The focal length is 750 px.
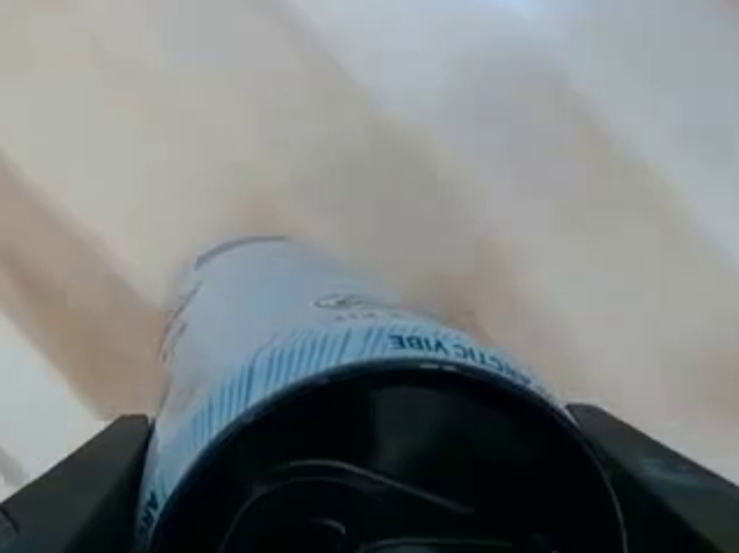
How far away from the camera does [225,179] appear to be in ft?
0.748

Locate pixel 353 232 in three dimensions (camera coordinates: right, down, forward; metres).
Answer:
(-0.006, -0.013, 0.230)

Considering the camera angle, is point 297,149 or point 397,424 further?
point 297,149

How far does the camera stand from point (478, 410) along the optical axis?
0.271 feet

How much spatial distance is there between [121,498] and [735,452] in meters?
0.214

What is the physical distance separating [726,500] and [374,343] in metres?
0.040

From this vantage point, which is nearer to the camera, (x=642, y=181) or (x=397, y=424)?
(x=397, y=424)

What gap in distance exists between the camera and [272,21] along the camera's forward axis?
8.74 inches

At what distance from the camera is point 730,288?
233mm

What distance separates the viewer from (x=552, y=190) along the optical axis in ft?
0.751

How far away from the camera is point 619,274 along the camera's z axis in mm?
232

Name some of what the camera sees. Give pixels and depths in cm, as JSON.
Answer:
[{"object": "silver soda can", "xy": [381, 528], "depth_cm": 8.2}]

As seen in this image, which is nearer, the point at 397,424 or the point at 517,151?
the point at 397,424

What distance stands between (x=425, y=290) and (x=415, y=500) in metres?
0.151

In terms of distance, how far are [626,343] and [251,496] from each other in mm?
179

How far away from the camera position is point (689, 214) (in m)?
0.230

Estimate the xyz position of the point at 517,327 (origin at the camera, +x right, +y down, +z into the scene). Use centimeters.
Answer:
(4.4, 1.6, 23.4)

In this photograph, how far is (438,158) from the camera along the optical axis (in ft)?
0.747
